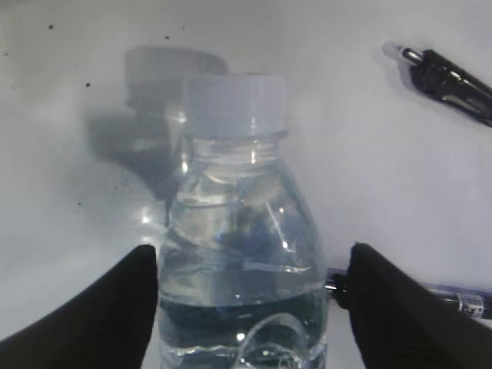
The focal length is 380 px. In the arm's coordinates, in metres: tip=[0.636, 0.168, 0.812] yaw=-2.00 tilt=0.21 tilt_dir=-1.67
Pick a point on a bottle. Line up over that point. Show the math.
Bottle: pixel (243, 269)
Where the gripper would land: (237, 230)
Gap right in the picture: about 0.001 m
Gap up in the picture: about -0.014 m
Picture right, in the arm's axes = (cos(yaw), sin(yaw)) = (cos(-2.00), sin(-2.00)) = (-0.416, -0.909)
Picture up, in the arm's axes = (-sin(yaw), cos(yaw)) = (0.909, -0.416)
Move = gap right * picture right + gap up * picture up = 0.001 * (-0.416, -0.909) + (-0.014) * (0.909, -0.416) = (-0.013, 0.005) m
Goal = tip + move = (0.636, 0.168) + (-0.013, 0.005) = (0.623, 0.173) m
Distance to move = sqrt((-0.013)^2 + 0.005^2) = 0.014 m
Lined up before the move (within 0.02 m)? 0.014 < 0.02, so yes
